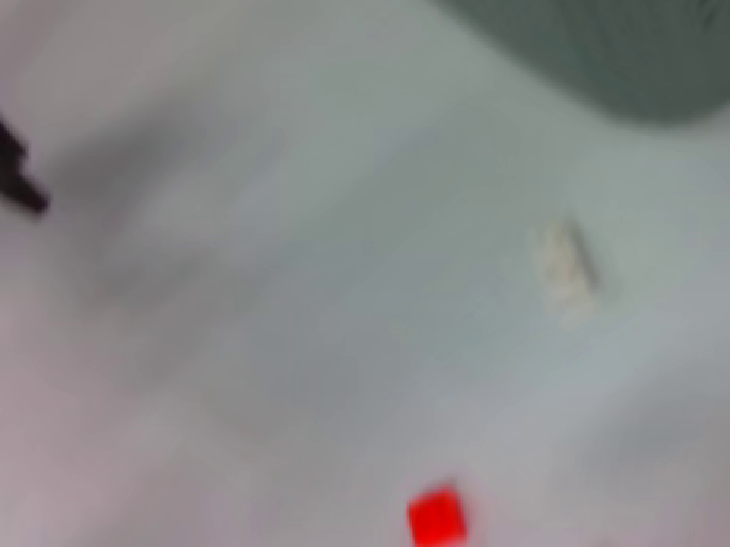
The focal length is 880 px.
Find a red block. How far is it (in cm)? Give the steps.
Pixel: (435, 520)
Edge pixels: (406, 514), (465, 514)
Apparent size = 465 - 406 = 59 px
Physical size ≈ 2.0 cm
Depth = focal length · physical size / apparent size = 880 · 2.0 / 59 = 29.8 cm
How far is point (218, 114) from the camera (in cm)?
43.9
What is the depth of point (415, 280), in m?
0.347
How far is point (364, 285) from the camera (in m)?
0.356
